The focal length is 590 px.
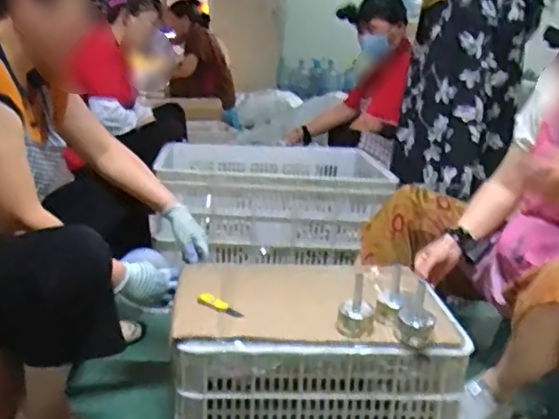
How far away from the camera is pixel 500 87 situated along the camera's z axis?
65.59 inches

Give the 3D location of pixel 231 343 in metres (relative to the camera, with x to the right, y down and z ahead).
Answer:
(-0.082, 0.228, 1.010)

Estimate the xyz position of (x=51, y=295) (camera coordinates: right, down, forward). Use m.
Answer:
(-0.423, 0.159, 1.080)

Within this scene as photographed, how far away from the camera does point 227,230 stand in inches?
66.87

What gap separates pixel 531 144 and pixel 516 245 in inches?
9.67

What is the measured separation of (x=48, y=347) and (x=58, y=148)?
39.3cm

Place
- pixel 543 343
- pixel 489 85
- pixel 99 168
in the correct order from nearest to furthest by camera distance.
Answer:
pixel 543 343 < pixel 99 168 < pixel 489 85

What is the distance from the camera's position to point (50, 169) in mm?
1125

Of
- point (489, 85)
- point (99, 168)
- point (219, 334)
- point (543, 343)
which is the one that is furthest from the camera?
point (489, 85)

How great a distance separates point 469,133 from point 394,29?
809mm

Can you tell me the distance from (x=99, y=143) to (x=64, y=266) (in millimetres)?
382

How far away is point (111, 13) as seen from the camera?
2221 mm

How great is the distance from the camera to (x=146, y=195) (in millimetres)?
1398

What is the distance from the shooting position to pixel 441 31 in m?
1.64

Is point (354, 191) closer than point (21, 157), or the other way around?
point (21, 157)

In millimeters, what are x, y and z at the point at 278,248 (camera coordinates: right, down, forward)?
(-3, 110, 1700)

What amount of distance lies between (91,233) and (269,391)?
417mm

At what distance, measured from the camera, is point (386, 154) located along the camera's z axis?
6.824ft

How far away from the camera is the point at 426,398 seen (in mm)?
1060

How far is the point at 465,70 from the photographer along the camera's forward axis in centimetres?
159.6

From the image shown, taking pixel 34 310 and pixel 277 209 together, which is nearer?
pixel 34 310

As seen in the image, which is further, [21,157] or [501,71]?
[501,71]
